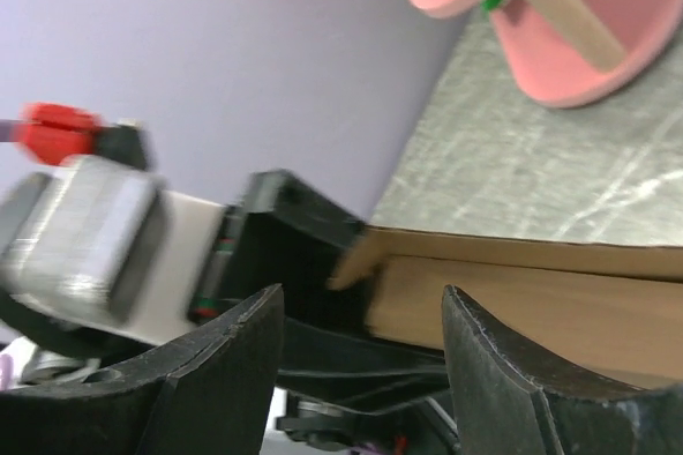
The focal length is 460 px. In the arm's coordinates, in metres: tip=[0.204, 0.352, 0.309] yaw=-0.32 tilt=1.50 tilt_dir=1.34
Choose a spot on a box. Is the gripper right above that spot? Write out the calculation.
Box: pixel (644, 315)
Spot straight below the gripper: (408, 313)
Offset right in the picture ≈ 0.059 m
Offset up in the picture ≈ -0.011 m
Picture right, in the arm's axes = (cos(yaw), sin(yaw)) = (cos(-0.32), sin(-0.32)) = (0.949, -0.315)
Picture up, in the arm's axes = (-sin(yaw), cos(yaw)) = (0.315, 0.949)
Move = offset right * picture right + offset up * picture up = 0.059 * (0.949, -0.315) + (-0.011) * (0.315, 0.949) = (0.053, -0.029) m
New position = tip + move = (0.204, 0.352) + (0.053, -0.029) = (0.257, 0.323) m
Distance to move = sqrt(0.053^2 + (-0.029)^2) = 0.060 m
Lined up (within 0.02 m)? 0.060 >= 0.02, so no
